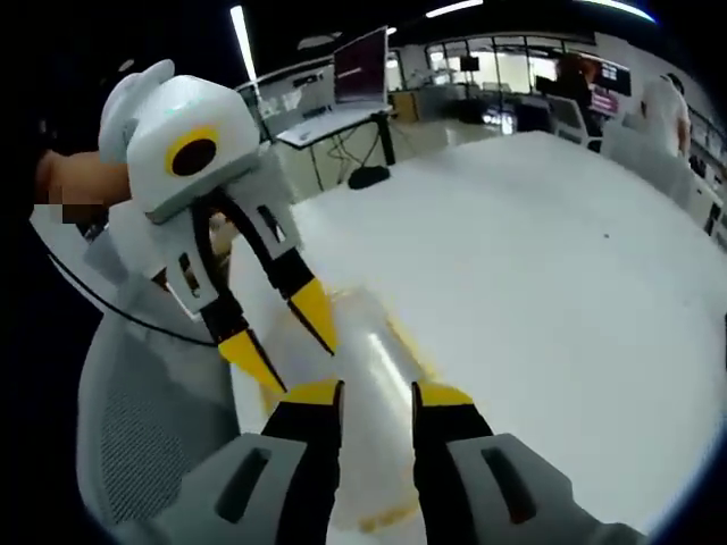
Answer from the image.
Seen from the camera, of the spot at (262, 87) and the spot at (382, 476) the further one is the spot at (262, 87).
The direct distance between the spot at (475, 316) and the spot at (521, 94) works out to 492 centimeters.
The difference in camera distance, the spot at (516, 123) minus the spot at (496, 182), is 256 centimeters.
Measured from the camera, the spot at (521, 94) is 277 centimeters away.
The distance between the lens and the spot at (475, 316) is 23 centimeters.
The depth of the spot at (489, 84) is 317 centimeters.
